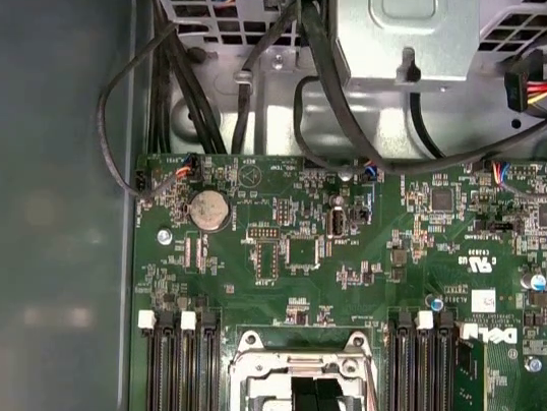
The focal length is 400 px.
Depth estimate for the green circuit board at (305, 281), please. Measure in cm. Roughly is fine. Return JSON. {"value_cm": 21}
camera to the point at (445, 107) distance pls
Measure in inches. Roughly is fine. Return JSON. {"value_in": 9}
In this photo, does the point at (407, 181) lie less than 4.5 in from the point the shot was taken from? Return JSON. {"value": false}
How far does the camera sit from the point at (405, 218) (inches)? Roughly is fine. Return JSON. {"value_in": 8}
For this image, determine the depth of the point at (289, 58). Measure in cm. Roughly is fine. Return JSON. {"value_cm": 23}
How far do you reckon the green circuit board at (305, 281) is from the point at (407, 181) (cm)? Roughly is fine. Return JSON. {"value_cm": 8}
